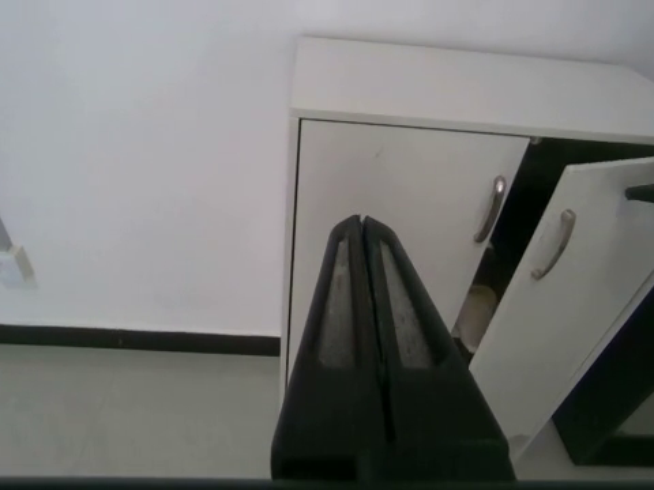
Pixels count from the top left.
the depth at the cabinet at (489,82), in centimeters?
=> About 37.6 centimeters from the camera.
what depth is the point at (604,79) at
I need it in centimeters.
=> I'd estimate 41.7 centimeters.
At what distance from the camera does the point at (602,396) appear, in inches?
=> It's 23.0 inches away.
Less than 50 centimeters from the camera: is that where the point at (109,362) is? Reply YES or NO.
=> NO
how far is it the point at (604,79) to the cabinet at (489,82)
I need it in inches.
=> It comes to 5.1 inches.
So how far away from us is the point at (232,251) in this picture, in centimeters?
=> Looks like 60.5 centimeters.
